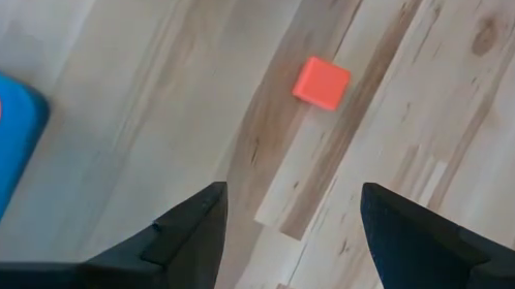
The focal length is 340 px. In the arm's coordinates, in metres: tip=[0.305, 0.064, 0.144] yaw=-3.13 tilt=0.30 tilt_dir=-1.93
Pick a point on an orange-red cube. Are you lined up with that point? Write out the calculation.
Orange-red cube: pixel (322, 83)
Spot straight below the gripper: (261, 152)
Gap right in the picture: about 0.042 m
Gap up in the picture: about 0.052 m
Picture right, in the arm's axes = (cos(yaw), sin(yaw)) = (cos(-3.13), sin(-3.13)) = (-1.000, -0.012)
Picture up, in the arm's axes = (-sin(yaw), cos(yaw)) = (0.012, -1.000)
Move = gap right * picture right + gap up * picture up = 0.042 * (-1.000, -0.012) + 0.052 * (0.012, -1.000) = (-0.041, -0.053) m
Goal = tip + move = (0.305, 0.064) + (-0.041, -0.053) = (0.264, 0.011) m
Distance to move = sqrt((-0.041)^2 + (-0.053)^2) = 0.067 m
Lined up (within 0.02 m)? 0.067 >= 0.02, so no
